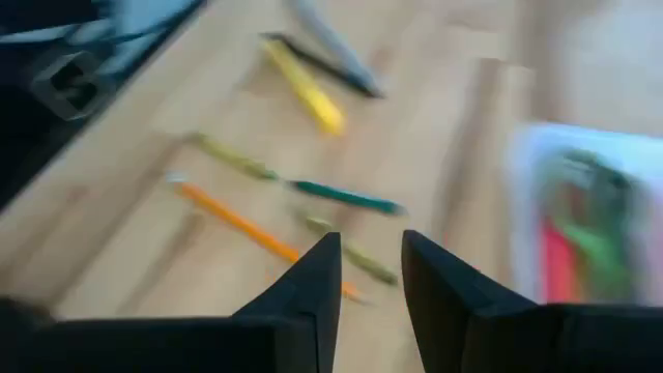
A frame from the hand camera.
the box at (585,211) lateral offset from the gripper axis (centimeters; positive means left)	-17.3
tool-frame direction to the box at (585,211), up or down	down
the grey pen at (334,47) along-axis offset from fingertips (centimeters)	26.9
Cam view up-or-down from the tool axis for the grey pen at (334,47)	up
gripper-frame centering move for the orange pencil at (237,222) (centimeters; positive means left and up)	[+8.4, -5.4]
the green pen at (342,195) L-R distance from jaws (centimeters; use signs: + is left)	+0.7
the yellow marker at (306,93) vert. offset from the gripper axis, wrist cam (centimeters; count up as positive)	+3.1
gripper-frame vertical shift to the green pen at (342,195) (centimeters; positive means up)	-3.8
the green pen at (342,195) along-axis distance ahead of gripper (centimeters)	14.1
